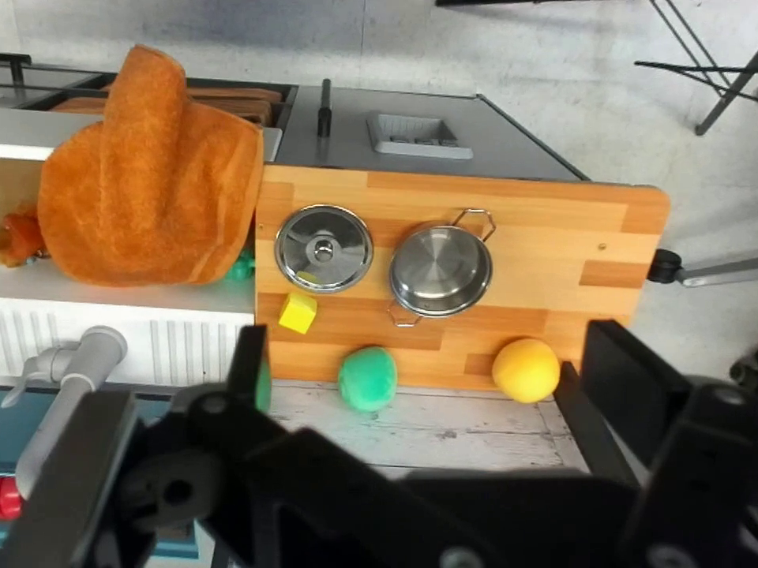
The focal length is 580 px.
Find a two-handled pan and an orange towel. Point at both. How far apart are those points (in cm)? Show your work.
Two-handled pan: pixel (441, 272), depth ≈ 57.9 cm
Orange towel: pixel (146, 182), depth ≈ 51.9 cm
Offset across the image ≈ 28.7 cm
Depth offset = 57.9 − 51.9 = 6.0 cm
Total distance = √(offset across the image² + depth offset²) = √(28.7² + 6.0²) = 29.3 cm
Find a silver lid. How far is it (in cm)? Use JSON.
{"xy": [324, 249], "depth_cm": 57.9}
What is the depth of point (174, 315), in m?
0.62
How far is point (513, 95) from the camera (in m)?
1.06
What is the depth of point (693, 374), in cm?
136.4
